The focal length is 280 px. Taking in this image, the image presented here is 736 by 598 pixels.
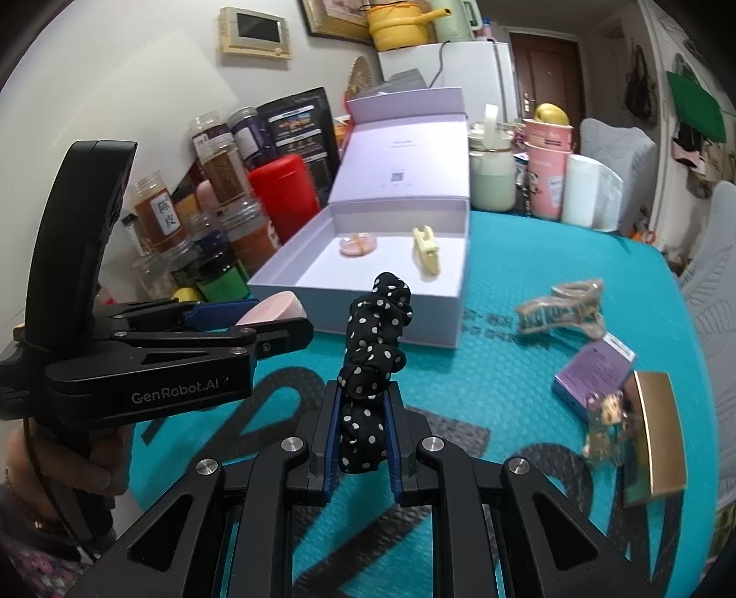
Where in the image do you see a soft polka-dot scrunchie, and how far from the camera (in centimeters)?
[373,341], 12.1 centimeters

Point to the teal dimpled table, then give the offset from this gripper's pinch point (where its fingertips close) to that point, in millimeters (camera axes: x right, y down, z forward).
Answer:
(497, 368), offset (114, 10, 90)

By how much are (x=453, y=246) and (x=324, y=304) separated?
207 millimetres

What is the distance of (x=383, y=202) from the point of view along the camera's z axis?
15.89 inches

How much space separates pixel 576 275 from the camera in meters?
0.275

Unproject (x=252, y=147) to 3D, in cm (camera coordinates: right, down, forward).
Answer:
(-18.6, -28.2, 39.3)

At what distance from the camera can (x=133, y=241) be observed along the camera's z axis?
13.75 inches

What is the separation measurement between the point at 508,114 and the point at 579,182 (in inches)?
28.00

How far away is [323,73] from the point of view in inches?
26.18

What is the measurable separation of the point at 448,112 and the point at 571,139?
0.759 feet

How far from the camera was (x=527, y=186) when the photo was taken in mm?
534

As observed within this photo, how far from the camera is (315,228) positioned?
16.01 inches

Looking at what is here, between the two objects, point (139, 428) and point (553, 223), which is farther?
point (553, 223)

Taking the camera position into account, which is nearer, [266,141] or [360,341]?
[360,341]

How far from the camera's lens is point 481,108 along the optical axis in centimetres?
77.5

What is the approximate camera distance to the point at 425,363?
0.241 meters

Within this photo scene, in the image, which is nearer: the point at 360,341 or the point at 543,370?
the point at 360,341

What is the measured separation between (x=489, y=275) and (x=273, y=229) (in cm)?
31.7

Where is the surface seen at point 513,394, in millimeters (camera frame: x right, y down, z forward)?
(120, 64, 197)
